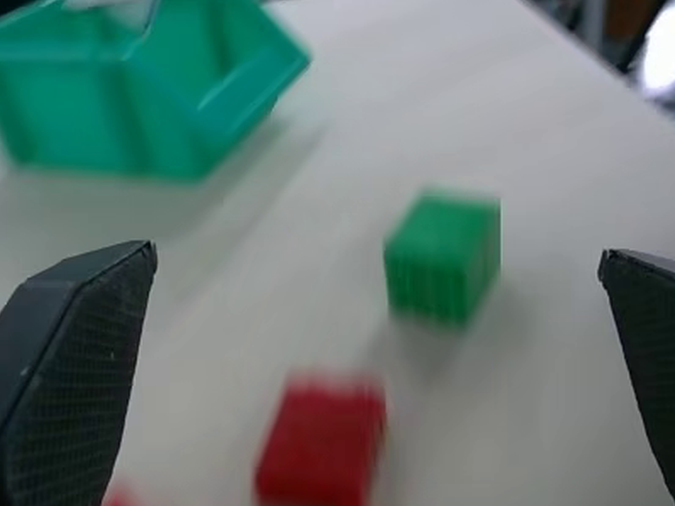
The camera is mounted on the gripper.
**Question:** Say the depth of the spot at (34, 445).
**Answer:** approx. 2.5 in

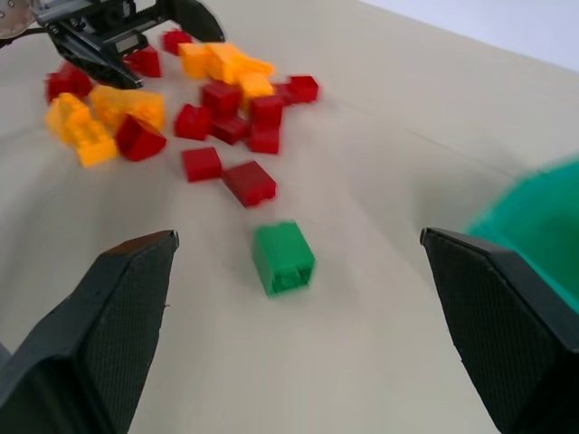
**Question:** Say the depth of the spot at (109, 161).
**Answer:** approx. 12.4 in

